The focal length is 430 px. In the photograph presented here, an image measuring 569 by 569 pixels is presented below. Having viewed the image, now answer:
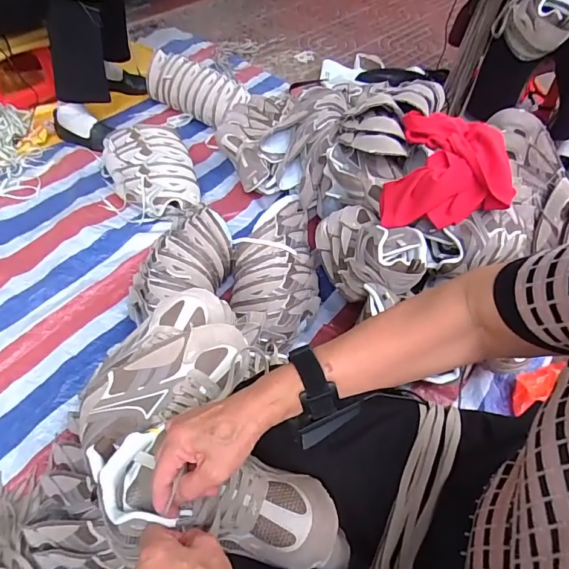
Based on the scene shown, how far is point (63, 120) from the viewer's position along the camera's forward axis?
4.076 feet

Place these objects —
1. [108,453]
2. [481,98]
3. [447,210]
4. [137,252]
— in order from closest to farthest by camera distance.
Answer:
1. [108,453]
2. [447,210]
3. [137,252]
4. [481,98]

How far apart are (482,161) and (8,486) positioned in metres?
0.992

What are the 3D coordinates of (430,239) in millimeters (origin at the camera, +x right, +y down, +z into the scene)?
(274, -84, 811)

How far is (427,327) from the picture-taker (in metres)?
0.377

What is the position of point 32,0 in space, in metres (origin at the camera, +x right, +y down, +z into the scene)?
(-0.613, -0.689, 1.050)

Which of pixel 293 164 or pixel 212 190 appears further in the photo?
pixel 212 190

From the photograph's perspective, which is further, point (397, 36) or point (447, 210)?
point (397, 36)

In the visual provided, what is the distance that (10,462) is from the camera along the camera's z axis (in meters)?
0.760

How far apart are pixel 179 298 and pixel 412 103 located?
1.964 feet

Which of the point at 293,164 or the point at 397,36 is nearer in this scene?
the point at 293,164

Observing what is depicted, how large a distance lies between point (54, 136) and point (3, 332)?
67.6 centimetres

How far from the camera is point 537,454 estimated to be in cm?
26.2

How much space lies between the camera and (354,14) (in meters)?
1.959

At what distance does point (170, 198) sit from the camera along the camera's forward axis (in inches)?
41.55

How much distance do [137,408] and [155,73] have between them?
1.186 metres

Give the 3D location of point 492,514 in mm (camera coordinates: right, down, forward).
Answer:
(159, 176, 330)

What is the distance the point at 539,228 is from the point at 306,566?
2.711 feet

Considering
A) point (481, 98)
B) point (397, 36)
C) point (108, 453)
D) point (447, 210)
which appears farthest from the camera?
point (397, 36)

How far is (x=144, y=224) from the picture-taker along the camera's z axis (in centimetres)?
112.2

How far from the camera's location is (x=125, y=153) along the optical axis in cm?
112.2

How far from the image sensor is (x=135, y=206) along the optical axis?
1.143m

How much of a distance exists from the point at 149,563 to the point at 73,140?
1254mm
